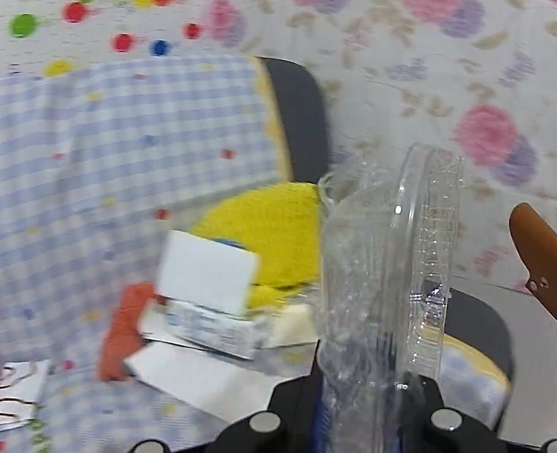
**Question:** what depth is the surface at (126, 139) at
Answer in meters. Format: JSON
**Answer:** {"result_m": 0.444}

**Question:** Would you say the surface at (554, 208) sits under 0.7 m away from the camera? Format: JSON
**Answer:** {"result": true}

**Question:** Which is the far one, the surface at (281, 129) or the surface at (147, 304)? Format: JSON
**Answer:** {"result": "surface at (281, 129)"}

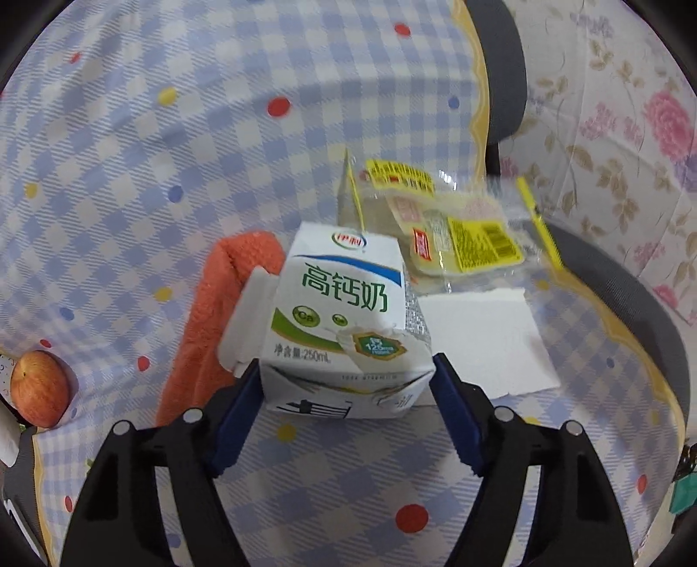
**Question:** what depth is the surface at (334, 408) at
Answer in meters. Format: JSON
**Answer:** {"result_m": 0.107}

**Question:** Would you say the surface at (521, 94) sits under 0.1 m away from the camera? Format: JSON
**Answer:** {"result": false}

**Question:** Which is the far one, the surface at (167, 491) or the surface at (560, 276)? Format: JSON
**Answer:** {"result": "surface at (560, 276)"}

